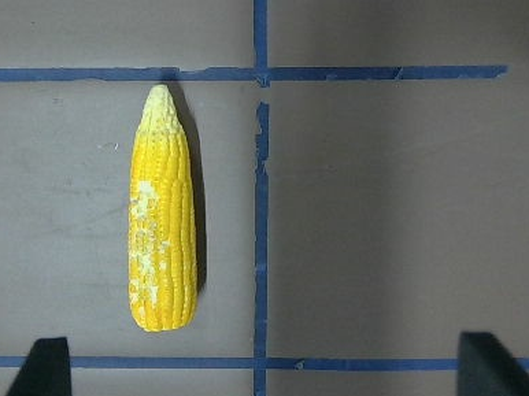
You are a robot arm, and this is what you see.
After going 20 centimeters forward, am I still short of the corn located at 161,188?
yes
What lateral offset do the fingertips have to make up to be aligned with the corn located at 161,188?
4.9 centimeters to the left
